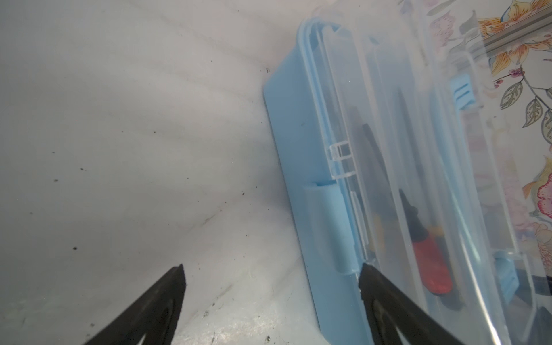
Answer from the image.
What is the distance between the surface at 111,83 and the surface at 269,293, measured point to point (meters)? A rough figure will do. I'd say 0.19 m.
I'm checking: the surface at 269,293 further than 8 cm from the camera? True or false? True.
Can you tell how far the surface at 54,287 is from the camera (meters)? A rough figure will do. I'd estimate 0.10 m.
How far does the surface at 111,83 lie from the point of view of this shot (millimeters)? I'd estimate 129 mm.
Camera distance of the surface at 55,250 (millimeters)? The camera is 106 mm from the surface at 55,250.
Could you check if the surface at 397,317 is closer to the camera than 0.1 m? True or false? True.
